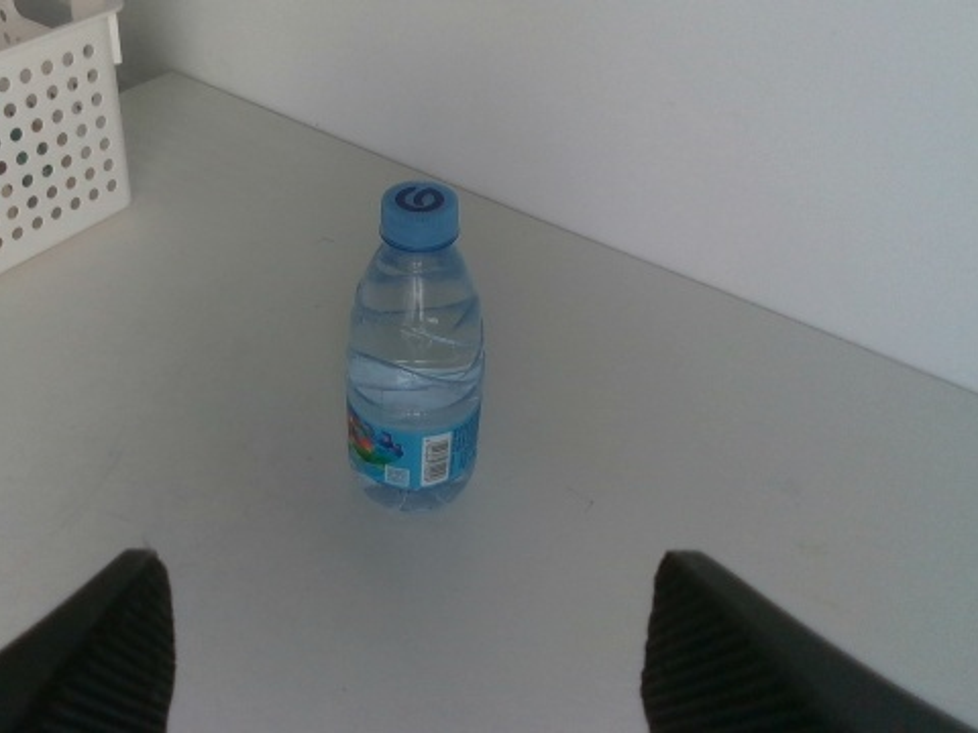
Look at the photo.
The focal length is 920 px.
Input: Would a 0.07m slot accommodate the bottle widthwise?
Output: Yes.
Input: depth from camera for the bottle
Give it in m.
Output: Its depth is about 0.384m.
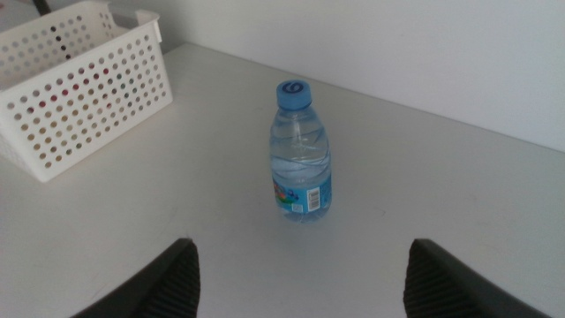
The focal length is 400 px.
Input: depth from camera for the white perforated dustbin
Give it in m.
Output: Its depth is about 0.514m.
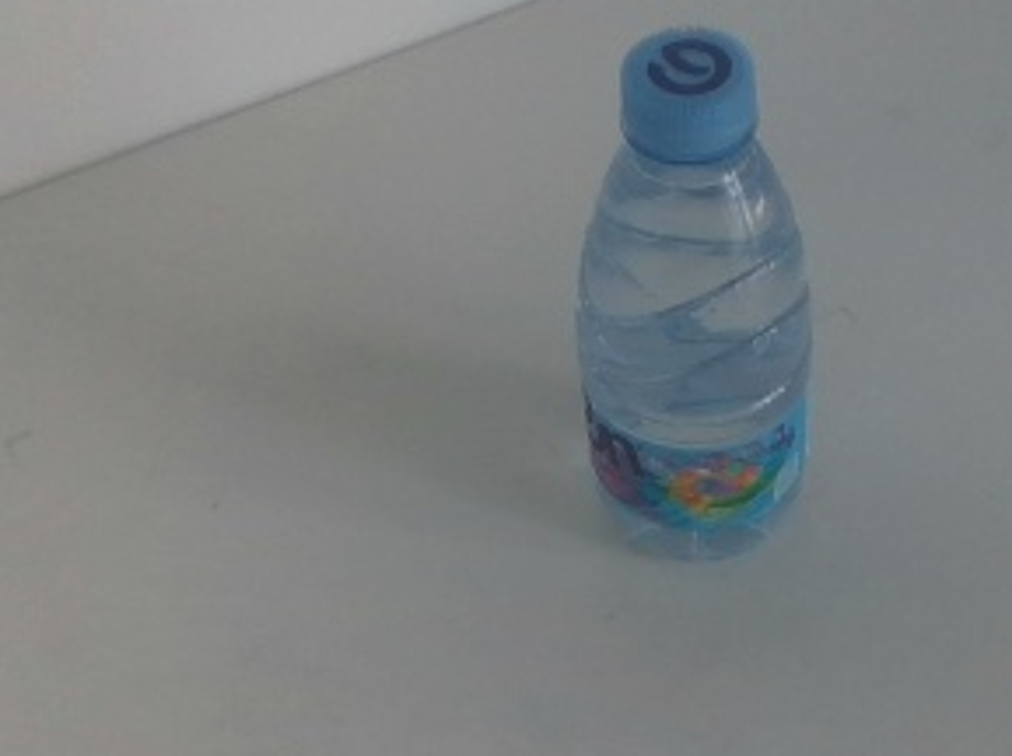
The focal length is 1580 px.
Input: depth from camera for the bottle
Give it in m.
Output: Its depth is about 0.404m.
